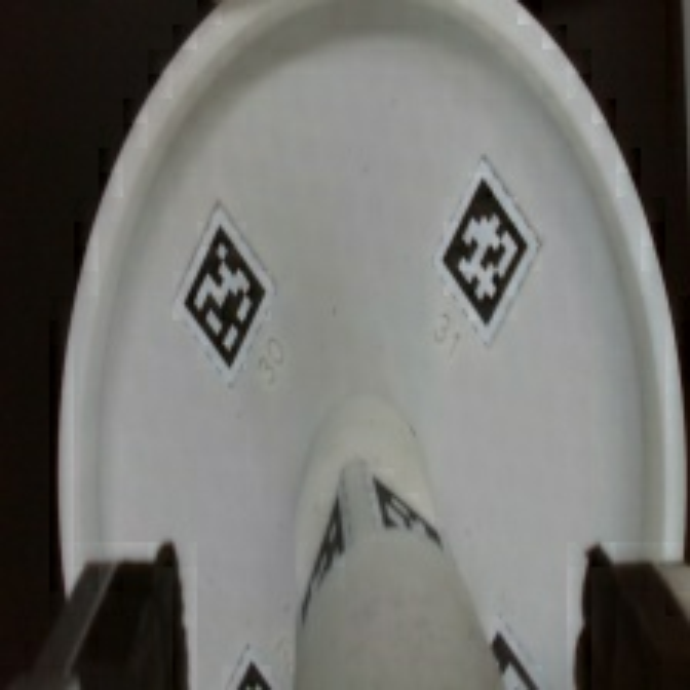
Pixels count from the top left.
- Can you tell how far pixel [269, 377] is from the camera, in millimeters?
- 167 mm
- Can you tell how far pixel [463, 35] is from the camera, in millimeters?
- 151 mm
- Can you tell how far pixel [549, 260] is from the camera, in millimeters?
- 161 mm
- Can you tell how far pixel [20, 599] is from the camera, in millimeters?
- 181 mm
- Can you tell how far pixel [417, 346] is from the camera, in millimeters?
- 165 mm
